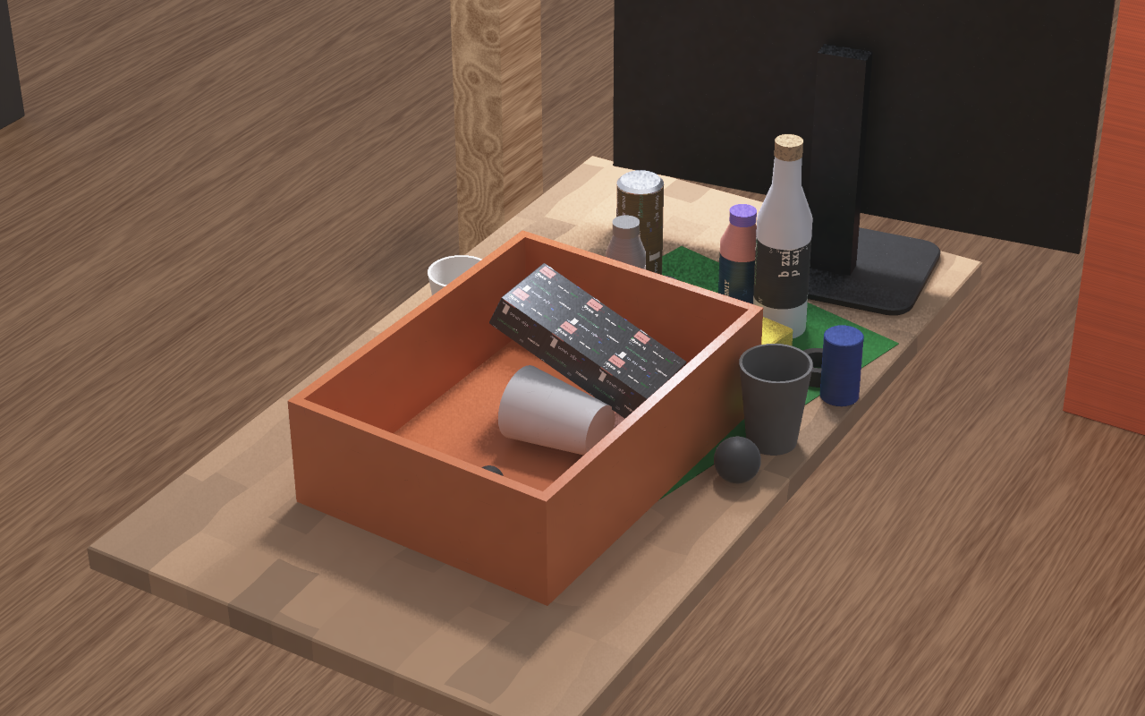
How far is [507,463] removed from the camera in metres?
2.217

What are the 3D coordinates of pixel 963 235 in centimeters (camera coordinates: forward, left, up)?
(445.6, -79.8, 24.9)

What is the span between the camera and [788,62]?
2440mm

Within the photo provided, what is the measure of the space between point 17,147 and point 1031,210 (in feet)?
9.733

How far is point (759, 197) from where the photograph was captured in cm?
459.8

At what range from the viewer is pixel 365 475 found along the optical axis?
209.0 cm

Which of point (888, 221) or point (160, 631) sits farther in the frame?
point (888, 221)

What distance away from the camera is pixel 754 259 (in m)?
2.414

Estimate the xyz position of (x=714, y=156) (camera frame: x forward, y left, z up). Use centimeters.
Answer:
(253.9, -16.5, 23.4)

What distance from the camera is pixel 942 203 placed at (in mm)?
2454

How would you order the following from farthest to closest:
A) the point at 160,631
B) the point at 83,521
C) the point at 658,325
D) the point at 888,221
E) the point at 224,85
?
the point at 224,85, the point at 888,221, the point at 83,521, the point at 160,631, the point at 658,325

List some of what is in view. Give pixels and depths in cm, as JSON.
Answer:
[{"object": "bottle", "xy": [784, 241], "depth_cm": 235.1}]

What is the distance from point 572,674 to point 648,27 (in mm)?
854

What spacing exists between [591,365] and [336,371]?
25.5cm

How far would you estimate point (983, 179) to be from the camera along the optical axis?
2.418 meters

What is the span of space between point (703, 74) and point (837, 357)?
0.408 meters

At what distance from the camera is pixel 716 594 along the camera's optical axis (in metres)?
3.480

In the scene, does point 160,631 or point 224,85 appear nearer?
point 160,631
